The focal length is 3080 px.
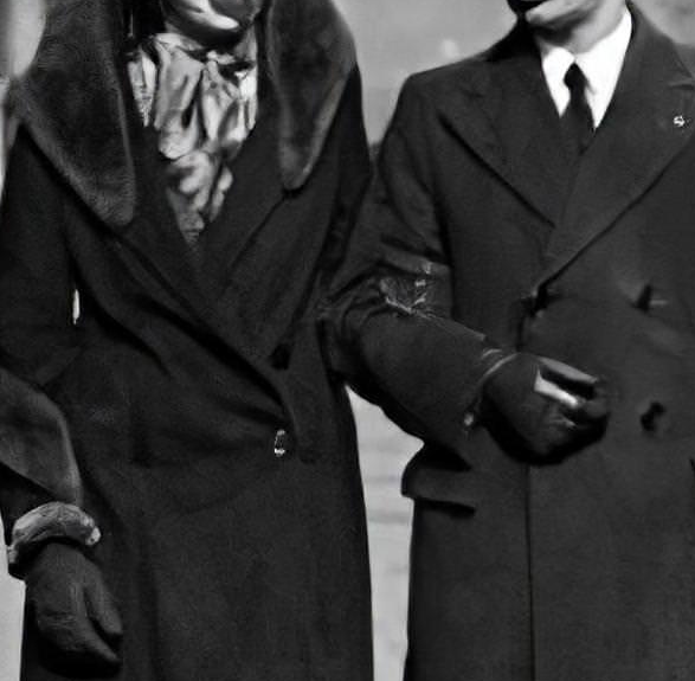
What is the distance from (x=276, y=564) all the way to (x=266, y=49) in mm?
730

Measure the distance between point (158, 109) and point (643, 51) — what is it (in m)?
0.69

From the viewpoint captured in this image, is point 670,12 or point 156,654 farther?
point 670,12

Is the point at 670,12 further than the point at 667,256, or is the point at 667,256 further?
the point at 670,12

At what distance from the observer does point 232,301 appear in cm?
434

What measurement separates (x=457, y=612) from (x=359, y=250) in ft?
1.71

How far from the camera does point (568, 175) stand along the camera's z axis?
417cm

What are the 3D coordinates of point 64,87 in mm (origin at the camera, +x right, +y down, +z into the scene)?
(-396, -355, 4330)

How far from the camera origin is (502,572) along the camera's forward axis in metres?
4.18

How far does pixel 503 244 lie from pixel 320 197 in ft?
1.11

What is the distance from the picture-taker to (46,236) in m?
4.40

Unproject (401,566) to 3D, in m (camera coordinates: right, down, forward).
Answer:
(0.18, 0.76, 10.29)

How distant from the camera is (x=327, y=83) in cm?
437

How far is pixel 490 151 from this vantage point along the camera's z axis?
13.7 feet

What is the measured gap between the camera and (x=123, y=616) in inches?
172

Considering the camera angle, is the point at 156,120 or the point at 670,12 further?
the point at 670,12

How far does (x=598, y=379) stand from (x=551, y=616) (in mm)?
330

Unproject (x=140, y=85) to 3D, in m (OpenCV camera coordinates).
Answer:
(-0.29, -0.36, 4.36)

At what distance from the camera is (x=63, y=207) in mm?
4378

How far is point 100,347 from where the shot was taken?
14.5 feet

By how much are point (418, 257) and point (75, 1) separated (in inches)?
24.4
